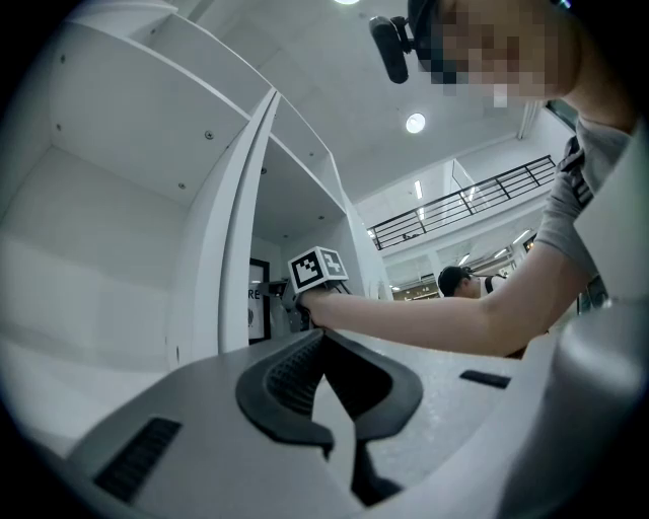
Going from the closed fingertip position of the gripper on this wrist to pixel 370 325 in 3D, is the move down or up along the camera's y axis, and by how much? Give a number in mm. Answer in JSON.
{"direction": "down", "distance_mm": 47}

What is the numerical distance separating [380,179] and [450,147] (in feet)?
7.712

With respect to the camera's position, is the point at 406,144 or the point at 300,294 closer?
the point at 300,294

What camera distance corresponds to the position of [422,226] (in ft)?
12.240

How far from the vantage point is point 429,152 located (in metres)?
3.391

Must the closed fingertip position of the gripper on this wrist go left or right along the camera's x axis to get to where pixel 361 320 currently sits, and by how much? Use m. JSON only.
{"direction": "right", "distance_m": 0.046}

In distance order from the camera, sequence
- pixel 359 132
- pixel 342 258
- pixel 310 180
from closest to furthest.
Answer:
pixel 310 180 → pixel 342 258 → pixel 359 132

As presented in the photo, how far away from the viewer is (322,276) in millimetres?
240

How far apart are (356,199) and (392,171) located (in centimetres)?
142.6

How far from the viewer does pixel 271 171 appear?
0.781ft

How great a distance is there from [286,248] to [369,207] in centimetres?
518.6

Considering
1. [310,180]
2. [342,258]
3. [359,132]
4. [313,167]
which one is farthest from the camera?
[359,132]

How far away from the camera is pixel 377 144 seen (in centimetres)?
330.9

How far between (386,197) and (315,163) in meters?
5.080

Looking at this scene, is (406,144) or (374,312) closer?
(374,312)

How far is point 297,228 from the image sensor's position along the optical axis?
1.344 ft

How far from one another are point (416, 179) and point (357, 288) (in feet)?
18.151

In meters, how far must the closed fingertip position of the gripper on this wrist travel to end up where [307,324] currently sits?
0.177

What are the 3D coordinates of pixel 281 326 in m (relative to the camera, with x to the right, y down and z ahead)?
(-0.112, 0.181, 0.365)

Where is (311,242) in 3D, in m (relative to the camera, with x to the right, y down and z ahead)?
(-0.037, -0.039, 0.420)

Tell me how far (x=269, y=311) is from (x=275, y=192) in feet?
0.901

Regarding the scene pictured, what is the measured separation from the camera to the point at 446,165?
3682 millimetres

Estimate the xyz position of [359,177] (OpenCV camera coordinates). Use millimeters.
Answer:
(1044, -2402, 4304)

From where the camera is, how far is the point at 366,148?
3432 millimetres

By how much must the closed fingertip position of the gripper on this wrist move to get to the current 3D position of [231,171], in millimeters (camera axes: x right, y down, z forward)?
(-94, -132, 8)

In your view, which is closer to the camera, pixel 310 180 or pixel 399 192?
pixel 310 180

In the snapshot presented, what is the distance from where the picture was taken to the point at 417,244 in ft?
11.599
